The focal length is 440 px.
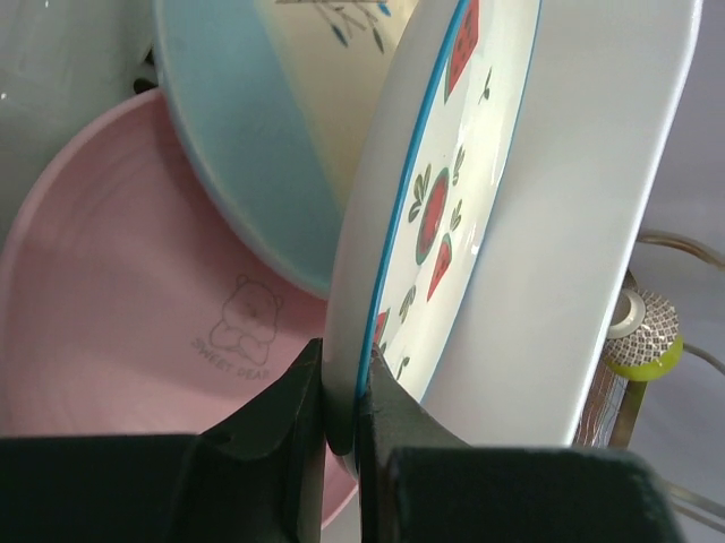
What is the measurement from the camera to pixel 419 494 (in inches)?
1.24

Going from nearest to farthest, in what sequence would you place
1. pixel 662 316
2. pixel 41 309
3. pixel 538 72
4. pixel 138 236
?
pixel 41 309 < pixel 138 236 < pixel 538 72 < pixel 662 316

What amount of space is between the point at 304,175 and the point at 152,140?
5.7 centimetres

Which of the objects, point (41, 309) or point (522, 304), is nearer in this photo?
point (41, 309)

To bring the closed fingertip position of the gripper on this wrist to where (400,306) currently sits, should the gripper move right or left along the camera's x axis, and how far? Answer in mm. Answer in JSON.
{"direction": "right", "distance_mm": 20}

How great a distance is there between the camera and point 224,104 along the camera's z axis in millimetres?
155

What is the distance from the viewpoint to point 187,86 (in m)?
0.145

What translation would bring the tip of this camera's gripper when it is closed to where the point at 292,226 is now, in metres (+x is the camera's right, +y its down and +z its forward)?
(-0.023, -0.044, 0.029)

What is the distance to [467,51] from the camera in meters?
0.149

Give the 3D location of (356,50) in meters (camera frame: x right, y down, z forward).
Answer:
(-0.007, -0.108, 0.211)

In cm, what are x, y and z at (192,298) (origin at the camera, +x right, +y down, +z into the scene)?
(-7.2, 0.9, 17.9)

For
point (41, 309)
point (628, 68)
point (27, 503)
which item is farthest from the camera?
point (628, 68)

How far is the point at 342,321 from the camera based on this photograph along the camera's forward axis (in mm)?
97

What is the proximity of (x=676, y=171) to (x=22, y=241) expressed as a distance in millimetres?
525

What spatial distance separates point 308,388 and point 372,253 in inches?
1.31

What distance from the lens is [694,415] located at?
853mm

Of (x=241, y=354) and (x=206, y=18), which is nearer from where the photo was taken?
(x=206, y=18)

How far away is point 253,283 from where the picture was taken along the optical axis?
7.94 inches

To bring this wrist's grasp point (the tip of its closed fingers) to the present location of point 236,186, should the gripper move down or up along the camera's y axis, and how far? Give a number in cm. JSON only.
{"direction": "up", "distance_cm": 5.6}

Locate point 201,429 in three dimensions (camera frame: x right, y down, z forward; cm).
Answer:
(-7.2, 6.5, 18.6)

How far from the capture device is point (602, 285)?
0.768 ft

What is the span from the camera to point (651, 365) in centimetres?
60.0

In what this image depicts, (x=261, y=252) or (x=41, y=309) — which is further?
(x=261, y=252)

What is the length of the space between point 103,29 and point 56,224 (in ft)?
0.299

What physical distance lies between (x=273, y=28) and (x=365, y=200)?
0.386 feet

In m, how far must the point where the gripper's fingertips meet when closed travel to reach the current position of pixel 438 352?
0.132

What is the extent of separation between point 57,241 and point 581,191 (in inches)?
9.77
